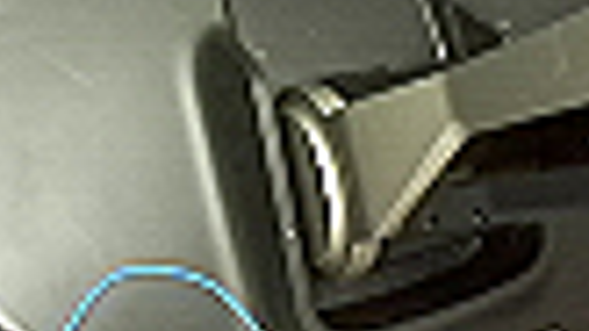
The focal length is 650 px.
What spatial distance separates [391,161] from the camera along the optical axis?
1.047ft

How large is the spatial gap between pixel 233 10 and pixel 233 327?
0.729 ft

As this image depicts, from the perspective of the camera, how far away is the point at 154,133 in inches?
16.13

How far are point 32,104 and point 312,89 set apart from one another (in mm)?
164

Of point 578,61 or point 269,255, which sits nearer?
point 578,61

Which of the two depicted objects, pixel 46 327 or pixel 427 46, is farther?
pixel 427 46

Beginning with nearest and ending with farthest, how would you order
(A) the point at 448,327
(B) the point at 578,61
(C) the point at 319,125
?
(B) the point at 578,61 → (C) the point at 319,125 → (A) the point at 448,327

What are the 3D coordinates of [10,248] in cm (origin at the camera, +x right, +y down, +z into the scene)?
(-15.6, 4.5, 37.4)

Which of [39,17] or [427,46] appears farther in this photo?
[427,46]

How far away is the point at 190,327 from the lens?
0.397 meters

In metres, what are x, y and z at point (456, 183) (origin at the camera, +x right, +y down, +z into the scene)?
(0.078, 0.009, 0.304)

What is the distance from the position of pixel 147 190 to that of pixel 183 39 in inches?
4.01

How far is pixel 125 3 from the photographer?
16.53 inches

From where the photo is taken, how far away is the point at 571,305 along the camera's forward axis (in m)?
0.497

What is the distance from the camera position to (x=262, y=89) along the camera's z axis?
39.2 cm

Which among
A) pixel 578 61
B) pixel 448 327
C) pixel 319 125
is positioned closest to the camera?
pixel 578 61

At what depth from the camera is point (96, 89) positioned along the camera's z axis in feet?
1.324

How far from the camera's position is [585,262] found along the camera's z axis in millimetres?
508

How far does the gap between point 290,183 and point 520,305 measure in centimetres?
21.4

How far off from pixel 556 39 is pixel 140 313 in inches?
11.00

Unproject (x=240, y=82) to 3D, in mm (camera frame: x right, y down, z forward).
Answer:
(-33, -52, 403)

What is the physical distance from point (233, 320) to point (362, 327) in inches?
3.29

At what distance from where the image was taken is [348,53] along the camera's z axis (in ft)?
1.627
